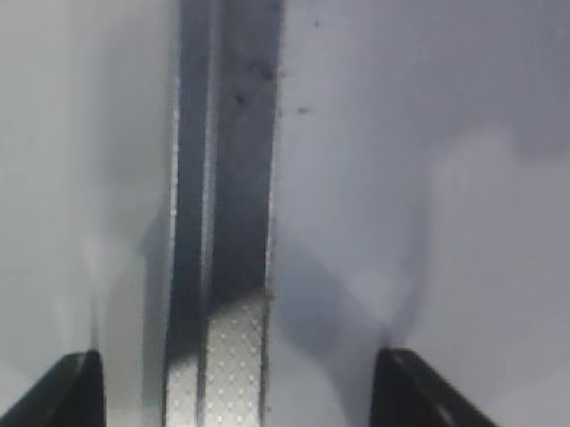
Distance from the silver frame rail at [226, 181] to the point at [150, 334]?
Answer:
roughly 3.0 cm
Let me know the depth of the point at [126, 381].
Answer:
roughly 12.6 cm
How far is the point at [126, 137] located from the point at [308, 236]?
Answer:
roughly 3.5 cm
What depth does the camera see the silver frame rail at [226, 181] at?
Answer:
roughly 12.1 cm
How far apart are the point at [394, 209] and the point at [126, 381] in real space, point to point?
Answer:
roughly 5.6 cm
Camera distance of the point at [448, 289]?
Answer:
roughly 13.1 cm
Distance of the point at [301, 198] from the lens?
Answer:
roughly 12.3 cm
